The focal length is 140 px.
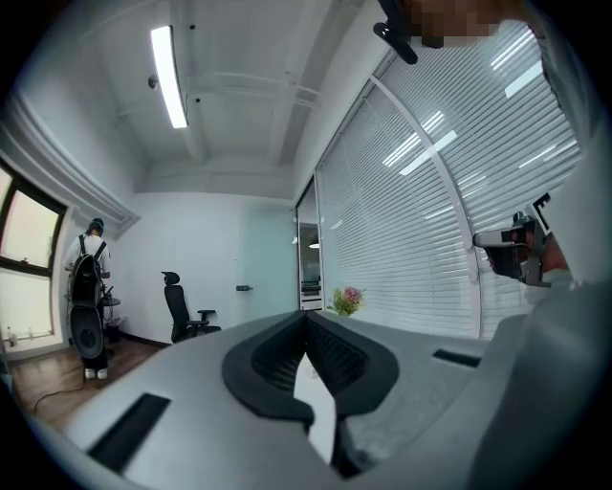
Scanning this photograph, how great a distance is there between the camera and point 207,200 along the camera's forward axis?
204.7 cm

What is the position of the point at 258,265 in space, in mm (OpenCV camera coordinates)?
(-675, 352, 2031)

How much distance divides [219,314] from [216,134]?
9.477ft

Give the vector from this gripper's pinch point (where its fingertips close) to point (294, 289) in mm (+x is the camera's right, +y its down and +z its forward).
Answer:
(-173, 665, 1978)

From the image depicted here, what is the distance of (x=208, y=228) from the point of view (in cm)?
194.6

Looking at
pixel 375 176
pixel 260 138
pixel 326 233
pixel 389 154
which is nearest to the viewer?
pixel 389 154

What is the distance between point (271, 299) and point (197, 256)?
1.230 metres

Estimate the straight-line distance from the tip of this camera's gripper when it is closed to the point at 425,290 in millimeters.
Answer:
598

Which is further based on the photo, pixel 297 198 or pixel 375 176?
pixel 297 198

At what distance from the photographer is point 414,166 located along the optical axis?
0.511 m

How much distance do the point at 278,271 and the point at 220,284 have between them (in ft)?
2.809

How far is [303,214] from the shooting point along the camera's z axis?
259.4 cm

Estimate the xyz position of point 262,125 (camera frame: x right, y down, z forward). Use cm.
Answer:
(-71.2, -193.5, 199.0)

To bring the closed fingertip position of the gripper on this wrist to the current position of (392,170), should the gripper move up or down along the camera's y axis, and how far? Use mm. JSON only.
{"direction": "up", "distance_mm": 416}

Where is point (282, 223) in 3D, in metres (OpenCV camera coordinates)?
(-0.366, -0.291, 2.315)

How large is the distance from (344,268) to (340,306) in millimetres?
475

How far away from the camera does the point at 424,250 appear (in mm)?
484

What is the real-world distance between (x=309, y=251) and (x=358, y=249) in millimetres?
2164

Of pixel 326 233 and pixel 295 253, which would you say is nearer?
pixel 326 233

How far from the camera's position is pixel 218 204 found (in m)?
2.085

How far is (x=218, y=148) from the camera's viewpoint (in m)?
2.228

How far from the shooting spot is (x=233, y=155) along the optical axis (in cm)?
244.4

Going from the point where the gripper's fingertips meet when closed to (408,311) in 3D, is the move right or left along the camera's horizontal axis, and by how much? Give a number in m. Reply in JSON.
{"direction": "right", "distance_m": 0.440}

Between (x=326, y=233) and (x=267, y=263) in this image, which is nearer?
(x=326, y=233)

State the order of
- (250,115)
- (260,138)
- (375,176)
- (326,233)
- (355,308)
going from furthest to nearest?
(260,138), (250,115), (326,233), (375,176), (355,308)

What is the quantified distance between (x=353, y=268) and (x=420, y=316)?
500 millimetres

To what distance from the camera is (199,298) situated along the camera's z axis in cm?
166.8
